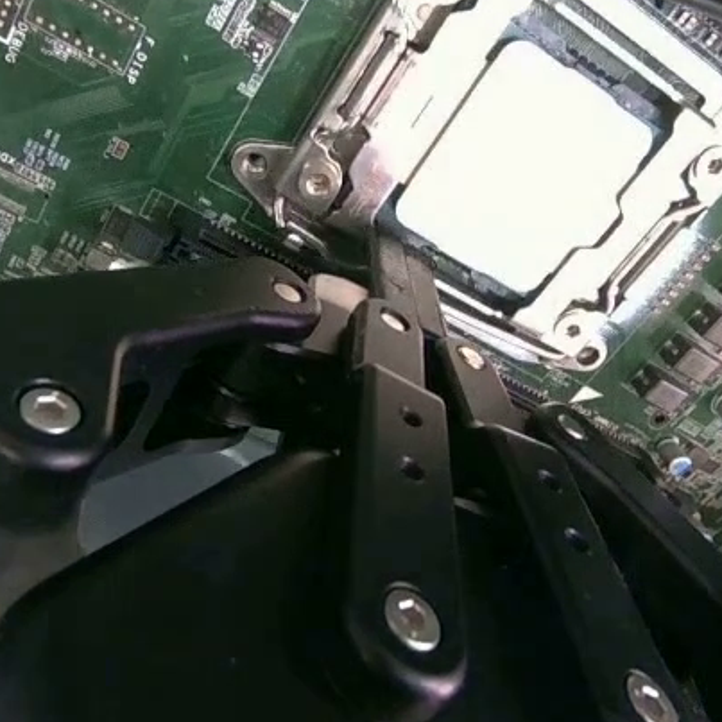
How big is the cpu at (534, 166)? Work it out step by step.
True size ≈ 4.4 cm
Endpoints: (468, 265), (591, 82)
Size in pixels = sqrt((591 - 468)^2 + (265 - 82)^2) = 220 px
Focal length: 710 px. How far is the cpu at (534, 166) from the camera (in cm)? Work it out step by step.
Depth = focal length * true size / size in pixels = 710 * 4.4 / 220 = 14.2 cm
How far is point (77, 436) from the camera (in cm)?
7.2
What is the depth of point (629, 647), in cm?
7.2
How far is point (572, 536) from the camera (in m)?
0.09
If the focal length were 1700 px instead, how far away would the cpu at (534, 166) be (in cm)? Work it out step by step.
Depth = focal length * true size / size in pixels = 1700 * 4.4 / 220 = 34.0 cm
